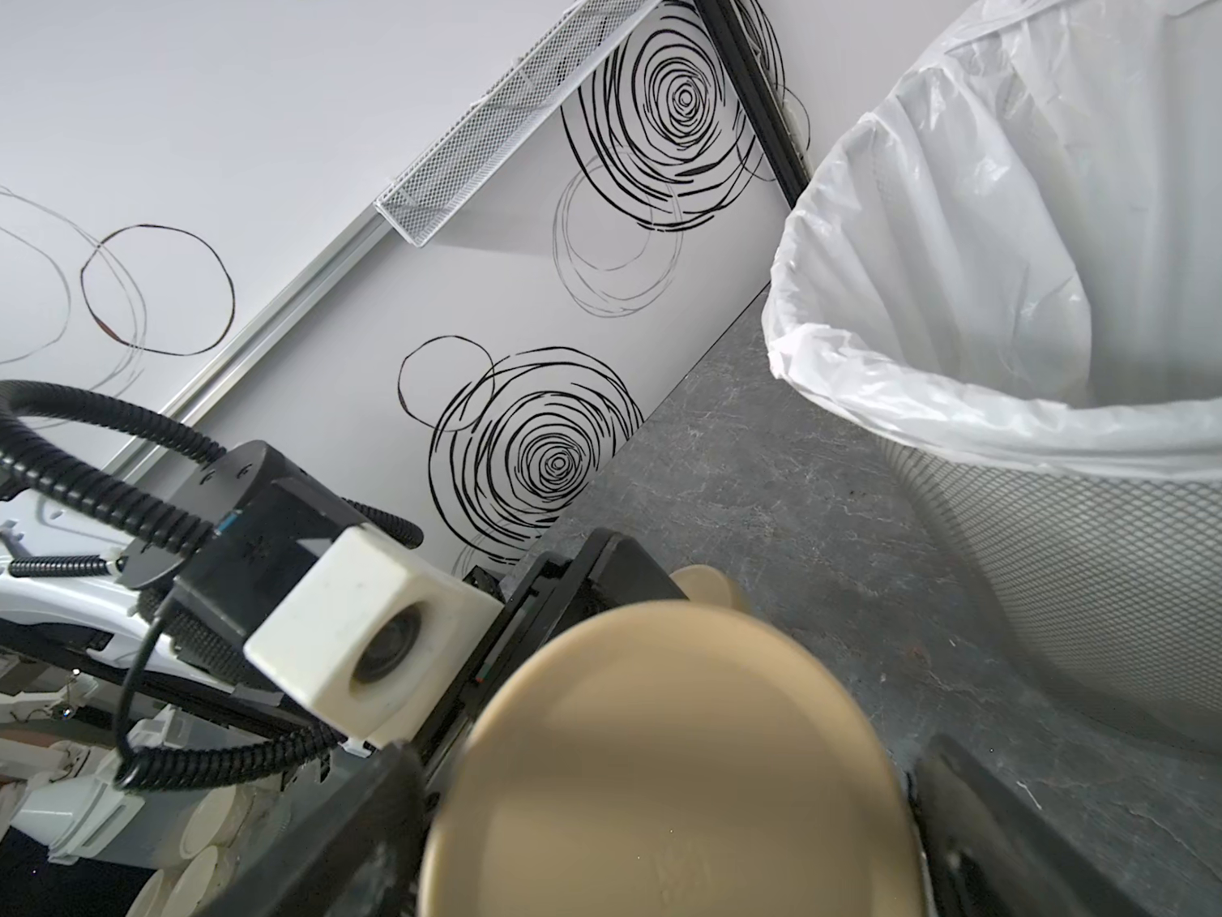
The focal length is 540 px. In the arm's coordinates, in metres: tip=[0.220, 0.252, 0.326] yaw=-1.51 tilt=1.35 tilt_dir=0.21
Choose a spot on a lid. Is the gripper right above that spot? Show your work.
Lid: at (677, 793)
Going straight down, the gripper lands at: (673, 765)
Error right in the picture ≈ 0.000 m
Error up in the picture ≈ -0.003 m
Picture right, in the arm's axes = (cos(yaw), sin(yaw)) = (cos(-1.51), sin(-1.51)) = (0.061, -0.998)
Picture up, in the arm's axes = (-sin(yaw), cos(yaw)) = (0.998, 0.061)
Move = error right · picture right + error up · picture up = 0.000 · (0.061, -0.998) + (-0.003) · (0.998, 0.061) = (-0.003, 0.000) m
Target = tip + move = (0.220, 0.252) + (-0.003, 0.000) = (0.217, 0.252) m
Distance to move = √((-0.003)² + 0.000²) = 0.003 m
Lined up (within 0.02 m)? 0.003 < 0.02, so yes
